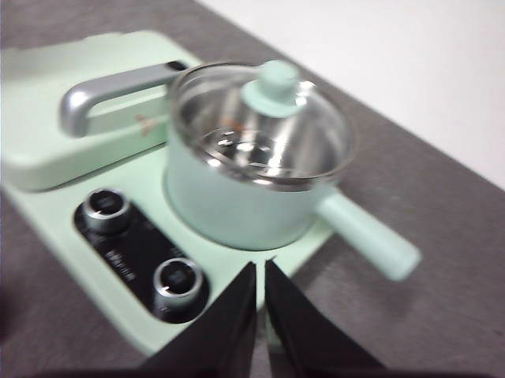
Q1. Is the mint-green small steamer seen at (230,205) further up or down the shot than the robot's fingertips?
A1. Up.

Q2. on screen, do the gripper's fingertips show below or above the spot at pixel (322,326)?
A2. Above.

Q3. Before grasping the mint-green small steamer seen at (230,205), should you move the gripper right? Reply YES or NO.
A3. NO.

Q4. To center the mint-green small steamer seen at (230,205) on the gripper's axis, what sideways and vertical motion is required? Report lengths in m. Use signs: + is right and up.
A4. [-0.022, -0.038]

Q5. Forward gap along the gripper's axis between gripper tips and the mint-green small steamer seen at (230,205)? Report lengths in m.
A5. 0.142

